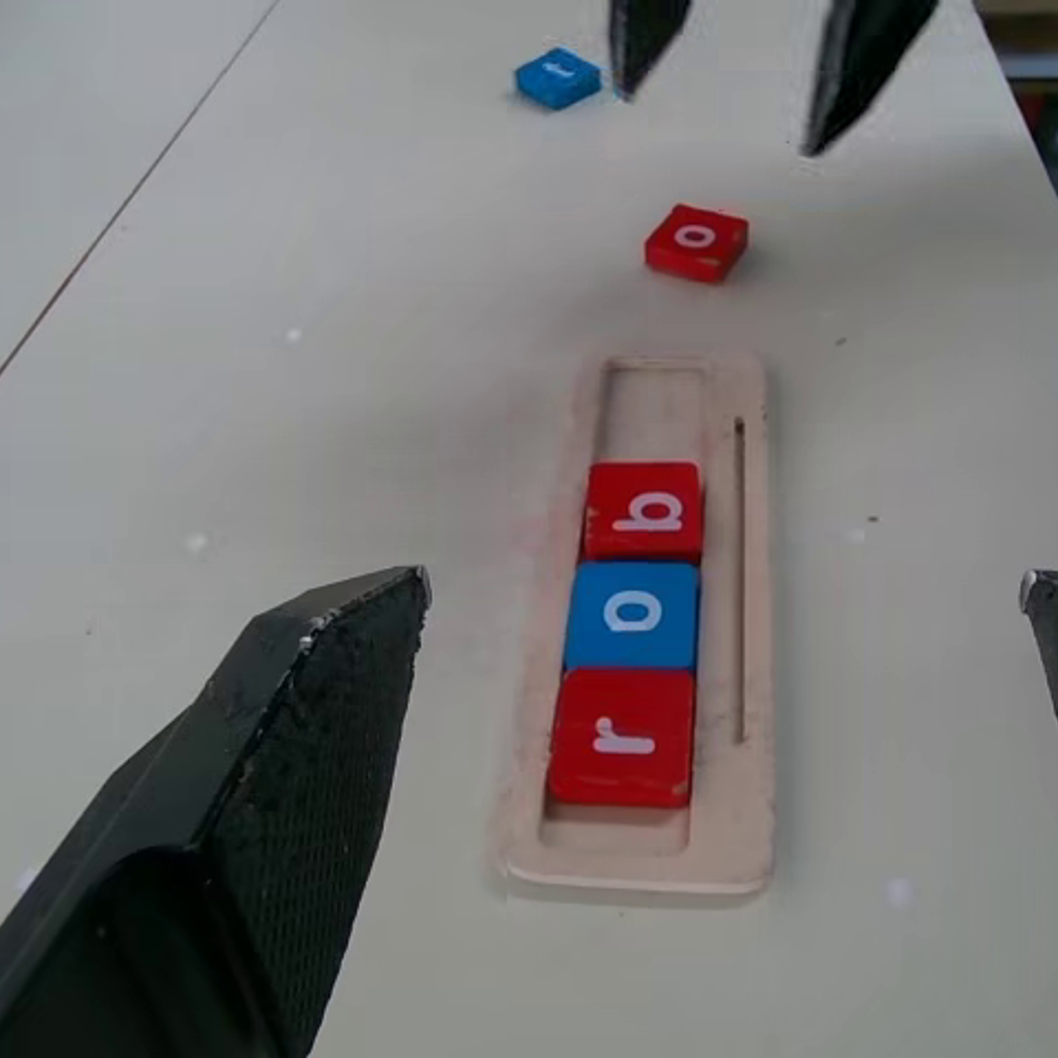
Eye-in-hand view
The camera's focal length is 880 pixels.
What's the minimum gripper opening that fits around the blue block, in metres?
0.034
